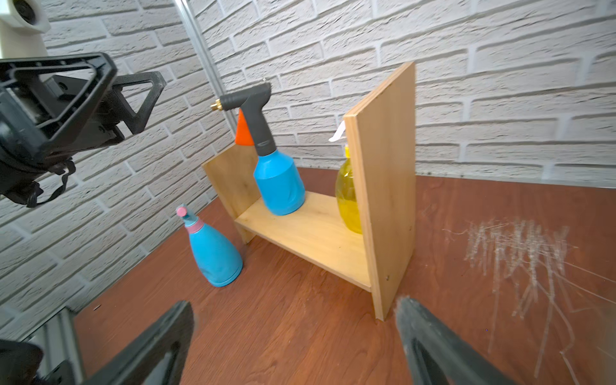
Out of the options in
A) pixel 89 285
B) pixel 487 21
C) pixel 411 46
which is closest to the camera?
pixel 487 21

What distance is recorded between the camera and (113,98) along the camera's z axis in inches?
10.26

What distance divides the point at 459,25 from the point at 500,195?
0.319 m

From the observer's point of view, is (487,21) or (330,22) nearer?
(487,21)

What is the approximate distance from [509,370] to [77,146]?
52.2cm

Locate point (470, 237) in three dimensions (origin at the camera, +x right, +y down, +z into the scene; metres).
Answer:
(0.309, 0.081, 0.385)

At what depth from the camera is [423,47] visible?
454 millimetres

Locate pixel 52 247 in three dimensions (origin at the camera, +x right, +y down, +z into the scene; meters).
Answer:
(-0.634, 0.142, 0.558)

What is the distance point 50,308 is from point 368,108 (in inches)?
34.67

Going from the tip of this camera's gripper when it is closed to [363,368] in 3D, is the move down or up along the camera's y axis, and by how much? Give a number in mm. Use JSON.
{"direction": "down", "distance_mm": 174}

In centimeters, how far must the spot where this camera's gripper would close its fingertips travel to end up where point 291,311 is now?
32.6

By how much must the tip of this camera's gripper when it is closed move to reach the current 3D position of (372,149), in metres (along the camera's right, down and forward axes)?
(0.069, -0.086, 0.106)

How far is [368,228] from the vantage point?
0.763 feet

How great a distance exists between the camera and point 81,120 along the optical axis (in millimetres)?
188

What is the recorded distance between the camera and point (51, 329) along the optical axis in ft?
1.734

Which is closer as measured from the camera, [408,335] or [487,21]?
[408,335]

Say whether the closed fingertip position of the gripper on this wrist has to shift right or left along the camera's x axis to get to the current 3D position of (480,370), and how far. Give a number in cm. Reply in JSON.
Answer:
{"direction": "right", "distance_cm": 4.8}

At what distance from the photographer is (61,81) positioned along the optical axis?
0.201 m

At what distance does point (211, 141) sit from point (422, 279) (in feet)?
2.698

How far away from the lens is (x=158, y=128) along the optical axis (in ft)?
2.383

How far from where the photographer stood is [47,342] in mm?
500

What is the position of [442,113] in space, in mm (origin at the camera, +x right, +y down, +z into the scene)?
(336, -164, 498)

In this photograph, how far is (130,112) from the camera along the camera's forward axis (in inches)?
10.64

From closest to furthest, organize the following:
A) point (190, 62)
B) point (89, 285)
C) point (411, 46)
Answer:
point (411, 46), point (89, 285), point (190, 62)

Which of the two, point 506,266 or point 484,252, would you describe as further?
point 484,252

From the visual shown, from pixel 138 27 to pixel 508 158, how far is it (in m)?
1.063

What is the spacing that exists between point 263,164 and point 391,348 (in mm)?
351
